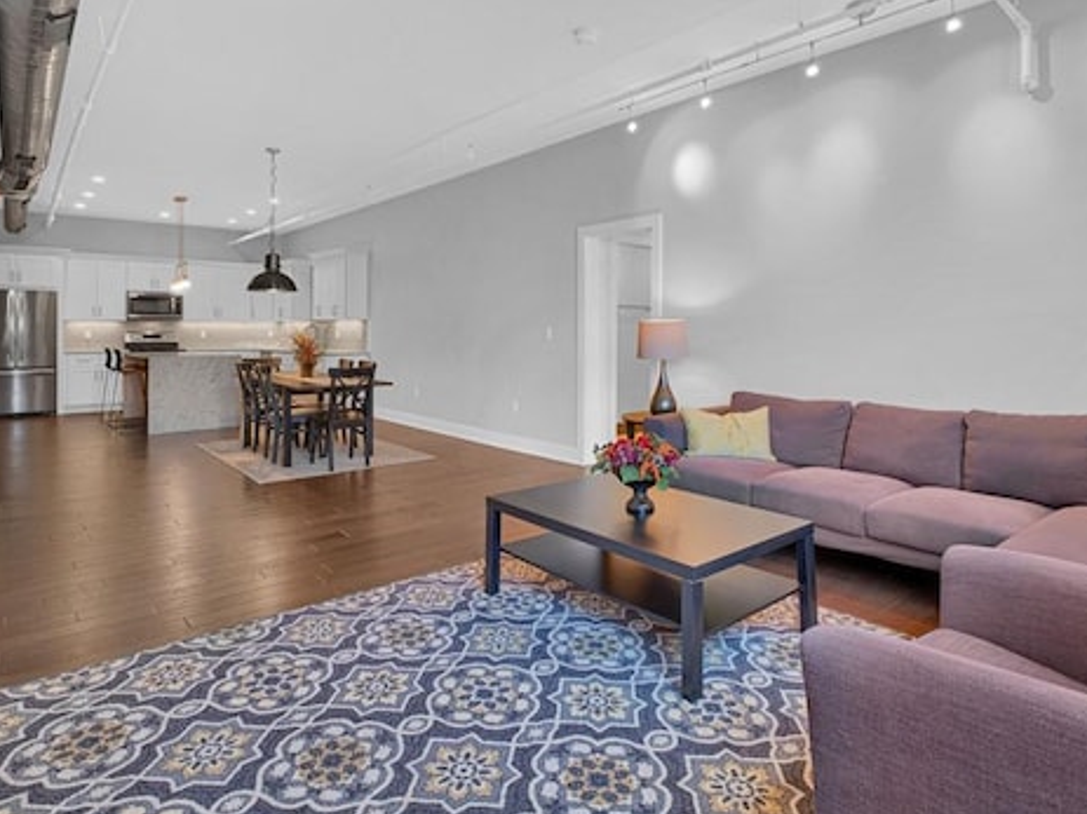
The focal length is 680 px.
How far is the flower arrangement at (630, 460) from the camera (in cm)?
285.5
